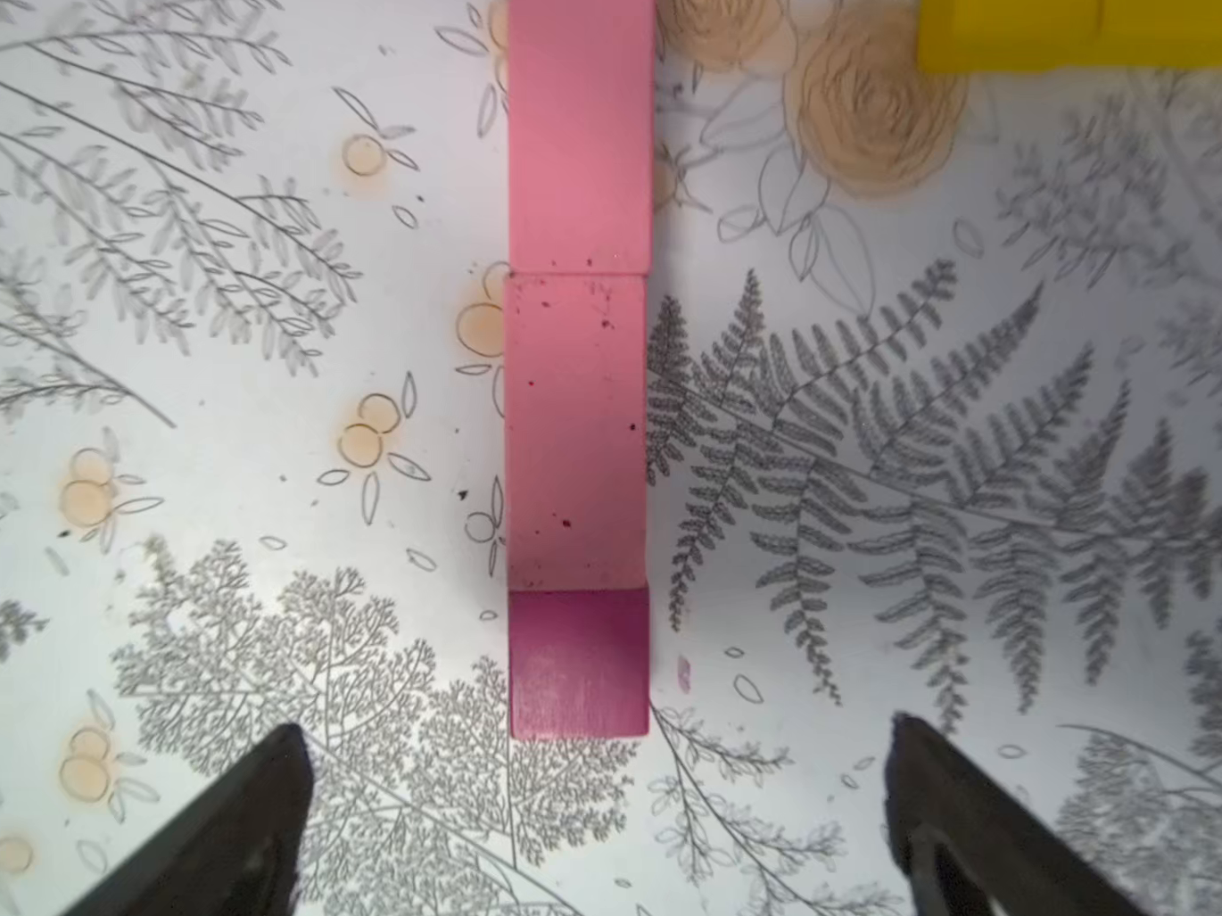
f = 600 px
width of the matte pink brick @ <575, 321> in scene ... 2.8 cm
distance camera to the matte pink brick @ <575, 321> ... 12.0 cm
